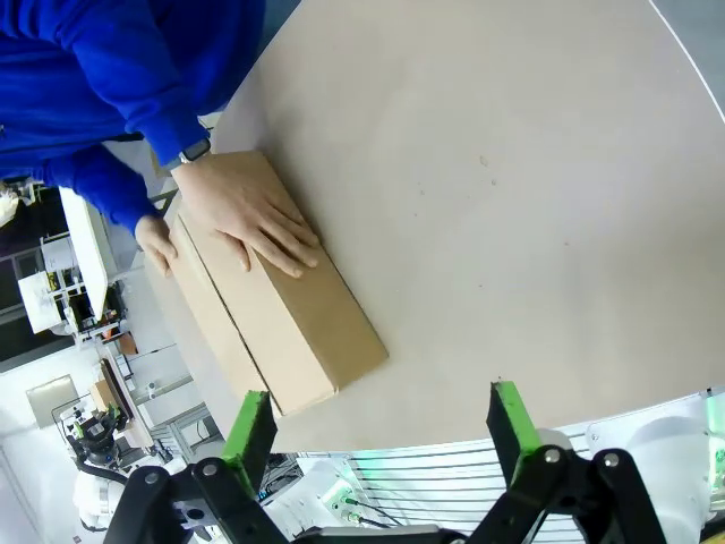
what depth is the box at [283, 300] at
around 47.4 cm

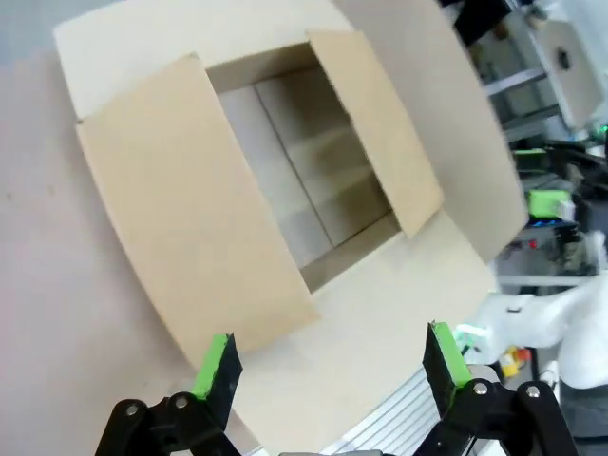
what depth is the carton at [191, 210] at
around 26.5 cm

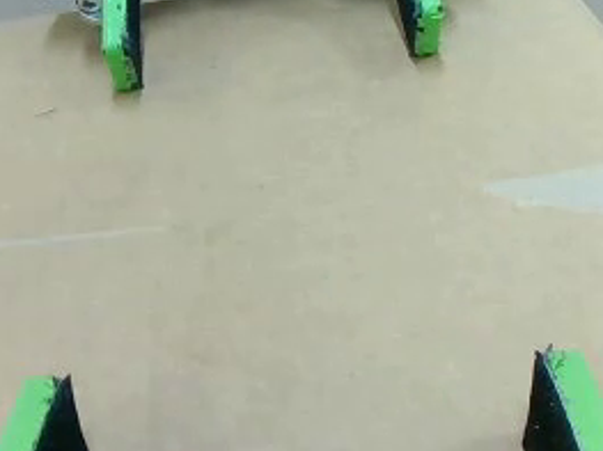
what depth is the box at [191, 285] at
around 18.6 cm

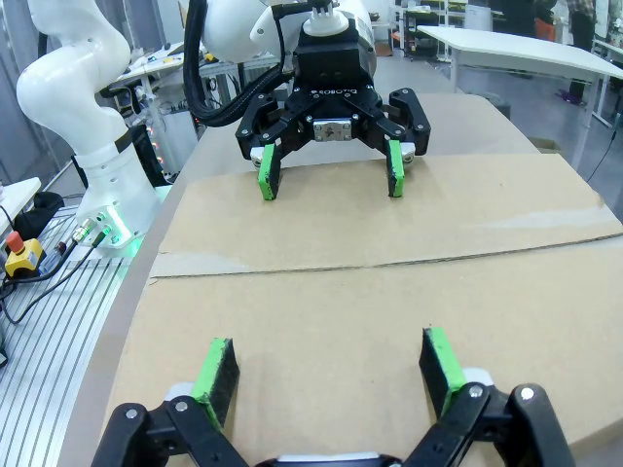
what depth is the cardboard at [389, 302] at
around 17.9 cm

